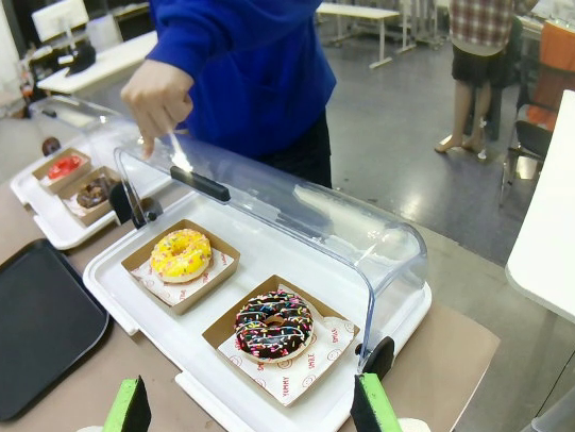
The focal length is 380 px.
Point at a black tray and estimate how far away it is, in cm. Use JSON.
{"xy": [30, 321], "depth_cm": 53.5}
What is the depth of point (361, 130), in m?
2.76
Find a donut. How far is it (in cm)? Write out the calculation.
Position in the image: (272, 325)
Edge pixels: (236, 336), (311, 317)
Size in pixels = √((311 − 236)² + (336 − 317)²) = 77 px
Physical size ≈ 9.1 cm
Distance from the camera = focal length × physical size / size in pixels = 380 × 9.1 / 77 = 44.9 cm
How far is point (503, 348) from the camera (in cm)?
125.8
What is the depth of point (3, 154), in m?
3.00
